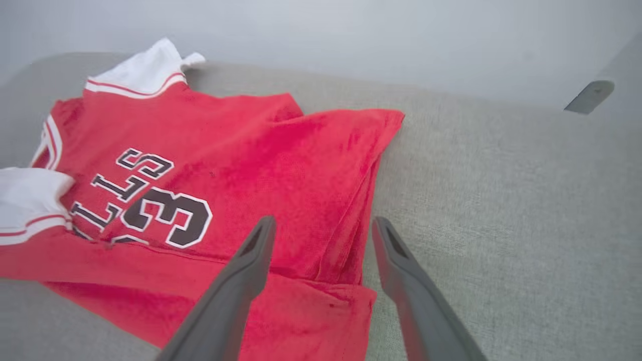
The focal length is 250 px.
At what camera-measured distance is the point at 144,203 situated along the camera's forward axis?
0.749 feet

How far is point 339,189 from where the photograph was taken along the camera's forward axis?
0.689 ft

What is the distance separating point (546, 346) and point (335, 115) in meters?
0.238

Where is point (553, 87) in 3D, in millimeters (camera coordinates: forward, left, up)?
(378, -371, 178)

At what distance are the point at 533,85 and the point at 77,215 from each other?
0.634m

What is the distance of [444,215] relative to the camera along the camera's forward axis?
201 mm

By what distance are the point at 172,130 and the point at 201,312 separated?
267 millimetres

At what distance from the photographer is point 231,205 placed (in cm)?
21.9

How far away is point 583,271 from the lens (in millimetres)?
176

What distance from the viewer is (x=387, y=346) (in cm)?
16.8

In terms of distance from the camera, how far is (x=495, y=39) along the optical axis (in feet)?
1.132

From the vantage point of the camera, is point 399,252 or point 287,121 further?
point 287,121

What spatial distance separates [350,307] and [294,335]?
0.042 meters

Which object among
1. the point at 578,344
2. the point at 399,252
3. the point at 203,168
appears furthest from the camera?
the point at 203,168

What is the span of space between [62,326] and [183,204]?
0.147 metres

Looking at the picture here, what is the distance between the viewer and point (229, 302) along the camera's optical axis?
6.9cm

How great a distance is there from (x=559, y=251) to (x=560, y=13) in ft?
1.052

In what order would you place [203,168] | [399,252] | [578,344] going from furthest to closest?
1. [203,168]
2. [578,344]
3. [399,252]

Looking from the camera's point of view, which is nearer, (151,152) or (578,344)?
(578,344)

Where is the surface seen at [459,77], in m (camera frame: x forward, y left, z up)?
(0.414, -0.234, 0.206)

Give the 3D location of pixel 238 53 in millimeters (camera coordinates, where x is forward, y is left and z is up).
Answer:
(507, 170, 302)

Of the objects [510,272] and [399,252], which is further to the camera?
[510,272]

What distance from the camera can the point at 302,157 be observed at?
22.8cm
